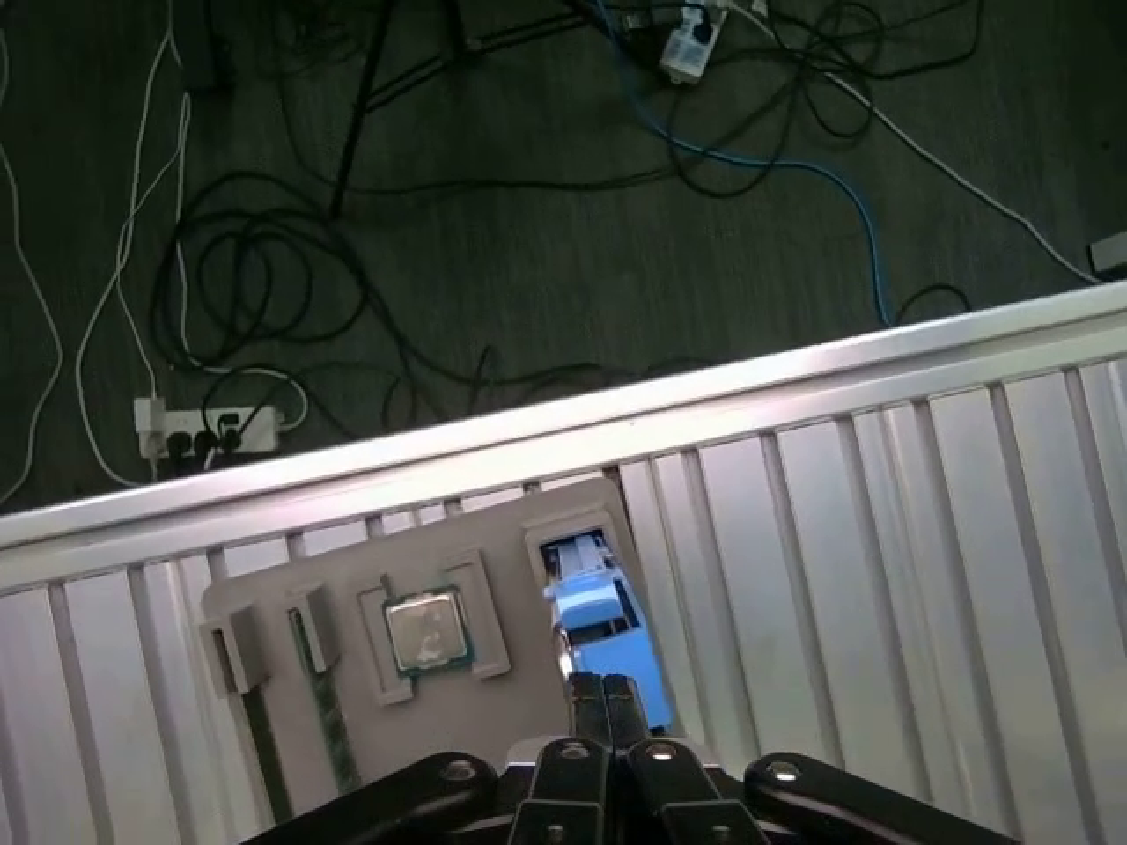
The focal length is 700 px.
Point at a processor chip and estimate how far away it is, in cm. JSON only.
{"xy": [425, 620], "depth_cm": 32.2}
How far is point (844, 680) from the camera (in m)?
0.345
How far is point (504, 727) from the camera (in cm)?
33.6
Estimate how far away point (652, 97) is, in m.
1.199
